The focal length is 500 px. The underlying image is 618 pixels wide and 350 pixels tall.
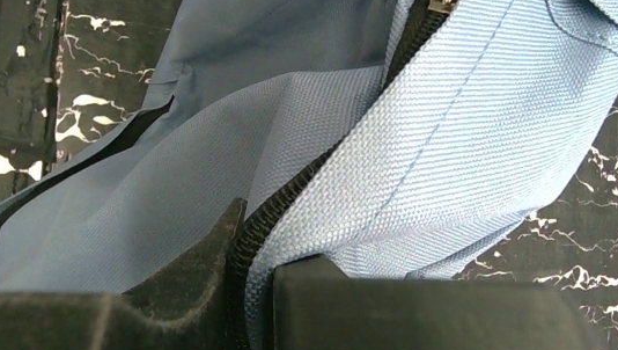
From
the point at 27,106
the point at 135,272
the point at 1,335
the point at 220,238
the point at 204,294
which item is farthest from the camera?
the point at 27,106

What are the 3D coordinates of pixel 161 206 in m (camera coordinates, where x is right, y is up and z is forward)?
(-0.053, -0.011, 0.179)

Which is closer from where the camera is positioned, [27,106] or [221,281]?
[221,281]

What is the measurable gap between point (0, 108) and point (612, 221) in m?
0.663

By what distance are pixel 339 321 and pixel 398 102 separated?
82 mm

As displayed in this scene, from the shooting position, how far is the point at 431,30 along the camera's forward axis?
12.0 cm

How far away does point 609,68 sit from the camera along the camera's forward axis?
14.2cm

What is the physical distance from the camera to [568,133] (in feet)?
0.461

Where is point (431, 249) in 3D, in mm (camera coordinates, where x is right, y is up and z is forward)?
(30, -18, 125)

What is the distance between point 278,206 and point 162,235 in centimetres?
8.0

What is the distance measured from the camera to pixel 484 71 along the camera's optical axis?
12.3cm

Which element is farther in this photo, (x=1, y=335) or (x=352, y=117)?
(x=352, y=117)

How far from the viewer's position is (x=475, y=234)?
13.3 centimetres

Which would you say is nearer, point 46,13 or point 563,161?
point 563,161

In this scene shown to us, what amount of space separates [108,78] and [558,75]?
0.350 meters

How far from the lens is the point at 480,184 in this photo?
0.410 ft

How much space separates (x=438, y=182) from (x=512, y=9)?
0.168ft

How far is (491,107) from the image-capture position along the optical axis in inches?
4.93

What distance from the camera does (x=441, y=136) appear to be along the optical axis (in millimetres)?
116

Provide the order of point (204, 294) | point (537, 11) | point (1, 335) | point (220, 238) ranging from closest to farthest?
point (1, 335) < point (204, 294) < point (220, 238) < point (537, 11)

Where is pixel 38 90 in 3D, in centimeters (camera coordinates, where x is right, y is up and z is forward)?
(-21.1, 6.5, 37.7)

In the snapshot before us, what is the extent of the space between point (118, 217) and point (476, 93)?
13.4 cm

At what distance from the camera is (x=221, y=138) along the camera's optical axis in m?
0.168
